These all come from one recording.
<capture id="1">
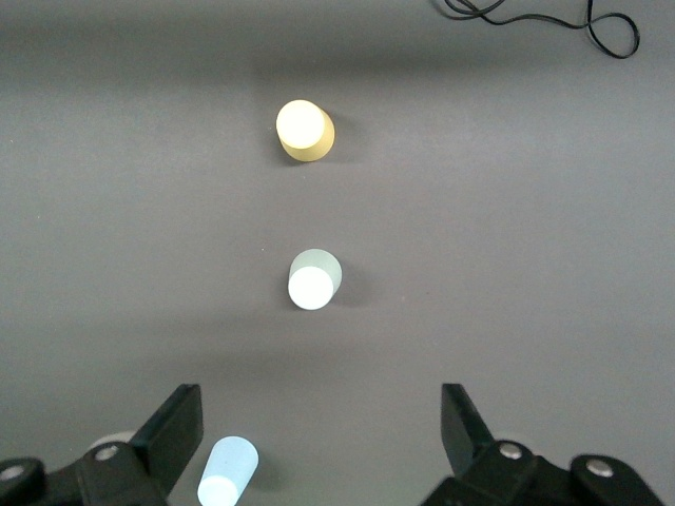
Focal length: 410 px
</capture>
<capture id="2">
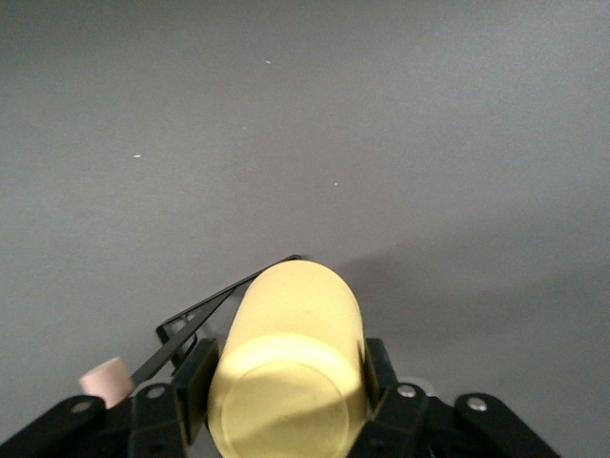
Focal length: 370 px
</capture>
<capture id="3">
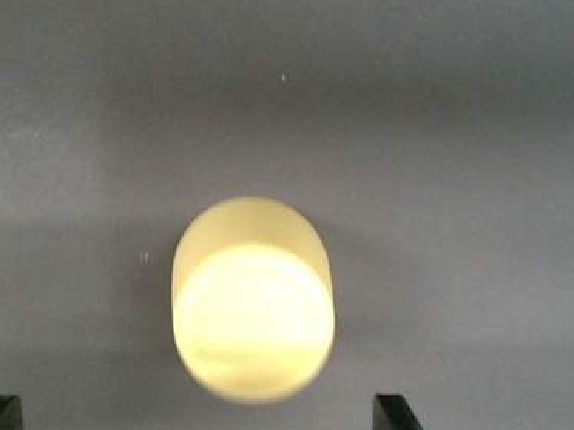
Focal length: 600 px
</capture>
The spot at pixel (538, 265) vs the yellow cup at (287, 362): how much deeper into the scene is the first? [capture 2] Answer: ~17.5 centimetres.
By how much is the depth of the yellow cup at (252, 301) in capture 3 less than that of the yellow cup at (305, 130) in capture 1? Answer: 27.8 centimetres.
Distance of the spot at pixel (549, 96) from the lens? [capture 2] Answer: ~29.1 centimetres.
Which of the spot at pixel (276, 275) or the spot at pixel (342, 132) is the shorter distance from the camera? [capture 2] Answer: The spot at pixel (276, 275).
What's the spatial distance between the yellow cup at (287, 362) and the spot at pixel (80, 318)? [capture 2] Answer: ~26.0 centimetres.
